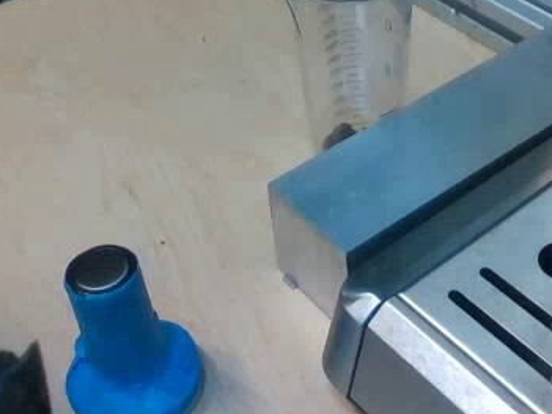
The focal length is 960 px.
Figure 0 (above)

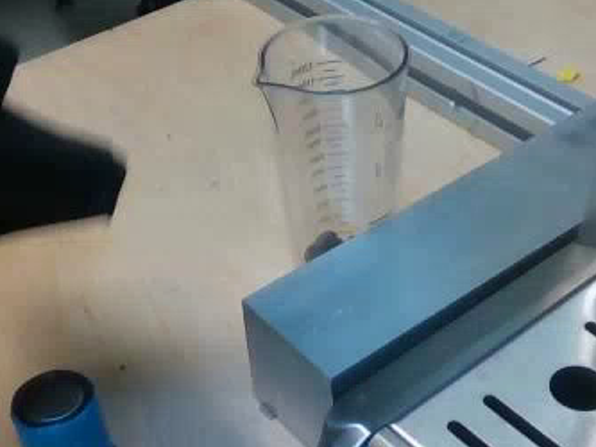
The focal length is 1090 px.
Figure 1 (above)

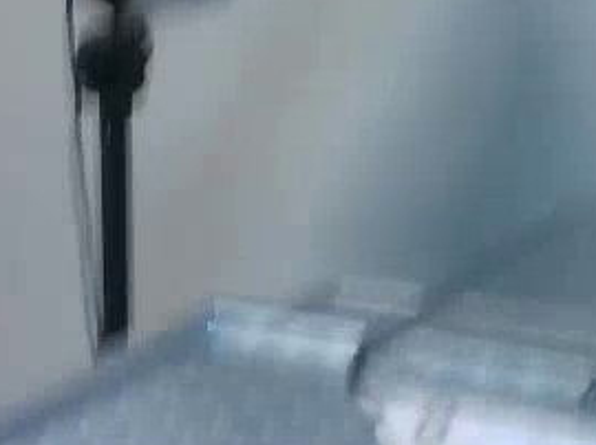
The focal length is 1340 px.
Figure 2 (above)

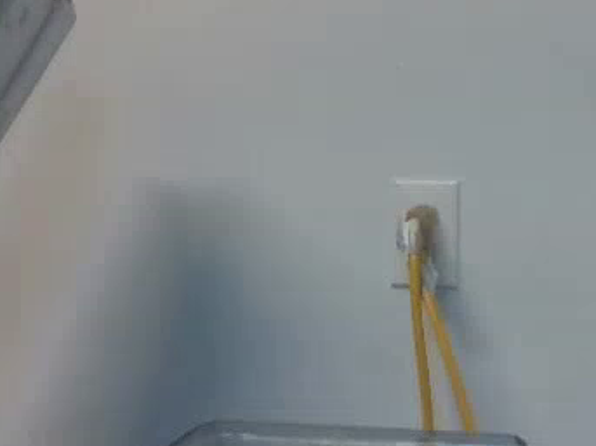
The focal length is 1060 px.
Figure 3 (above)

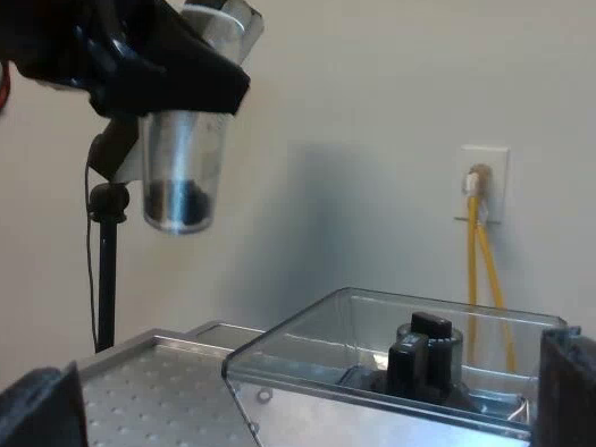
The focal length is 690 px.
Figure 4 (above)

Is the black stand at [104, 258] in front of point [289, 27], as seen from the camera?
Yes
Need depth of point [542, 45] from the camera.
107.0 cm
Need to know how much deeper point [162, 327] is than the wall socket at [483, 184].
33.7 cm
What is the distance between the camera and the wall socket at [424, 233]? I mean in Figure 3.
115.3 cm
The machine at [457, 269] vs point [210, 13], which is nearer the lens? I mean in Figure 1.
The machine at [457, 269]
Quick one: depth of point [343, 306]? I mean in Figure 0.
33.5 cm
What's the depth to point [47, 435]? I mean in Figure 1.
31.9 cm
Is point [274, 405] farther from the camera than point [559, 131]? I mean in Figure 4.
No
